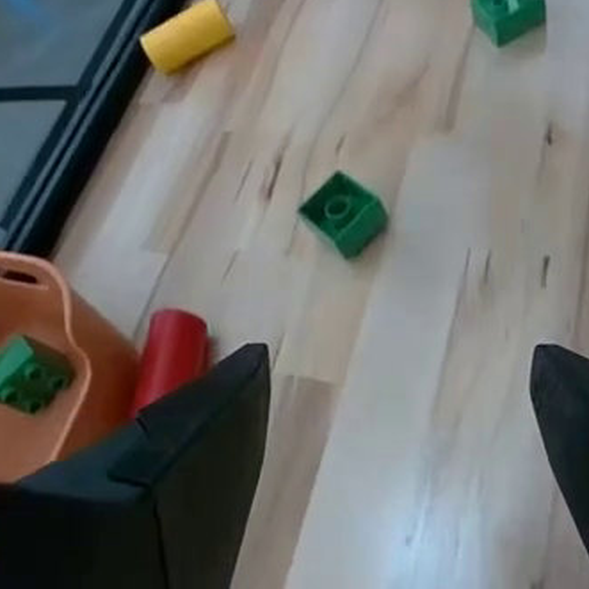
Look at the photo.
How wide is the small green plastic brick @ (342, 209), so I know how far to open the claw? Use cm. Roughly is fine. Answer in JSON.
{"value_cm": 4}

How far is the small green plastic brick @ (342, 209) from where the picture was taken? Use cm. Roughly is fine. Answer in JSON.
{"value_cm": 30}

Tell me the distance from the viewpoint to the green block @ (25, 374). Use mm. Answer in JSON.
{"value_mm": 292}

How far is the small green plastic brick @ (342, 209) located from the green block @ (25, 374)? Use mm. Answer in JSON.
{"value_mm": 183}

